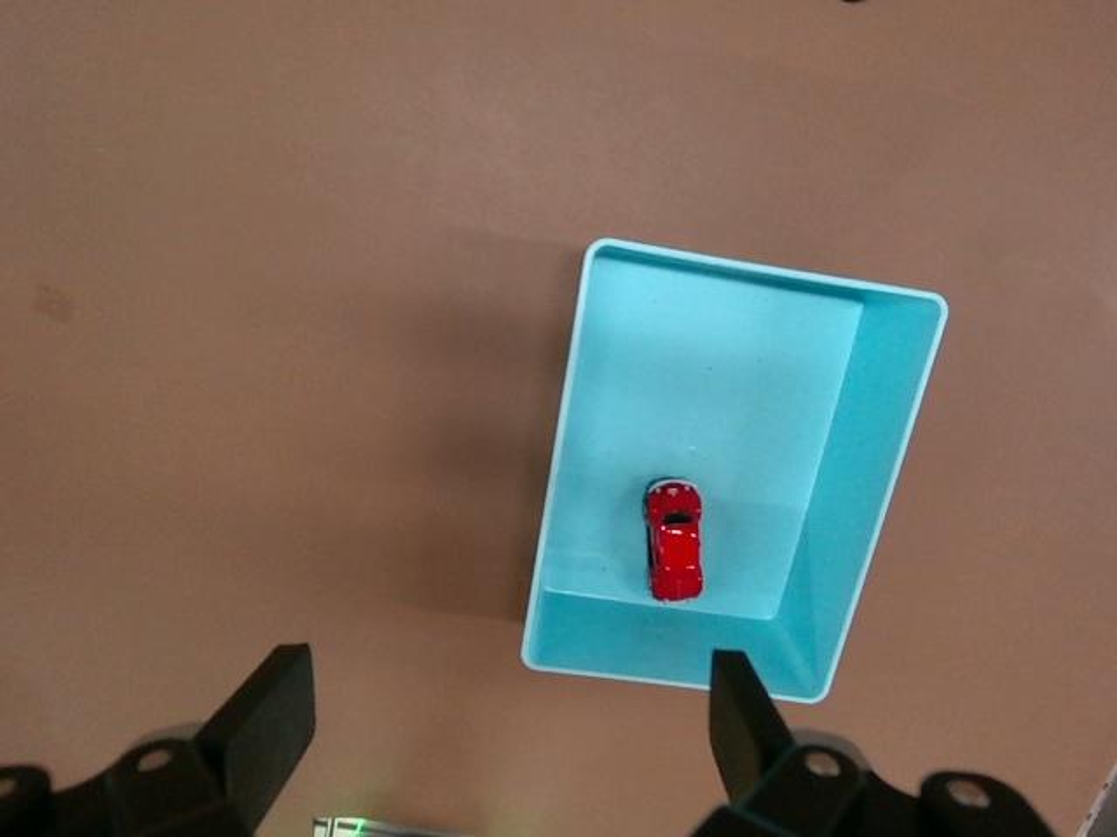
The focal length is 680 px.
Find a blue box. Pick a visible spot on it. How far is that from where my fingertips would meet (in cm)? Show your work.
Where the fingertips would meet: at (518, 666), depth ≈ 16.4 cm
Blue box: at (761, 384), depth ≈ 55.2 cm
Forward = object depth - fingertip depth = 55.2 - 16.4 = 38.8 cm
Right of the fingertips ≈ 17.4 cm
Down from the fingertips ≈ -9.0 cm
Total distance = √(forward² + right² + down²) = √(38.8² + 17.4² + (-9.0)²) = 43.5 cm
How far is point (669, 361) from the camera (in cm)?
54.7
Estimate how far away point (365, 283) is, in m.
0.529
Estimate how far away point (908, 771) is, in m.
0.663
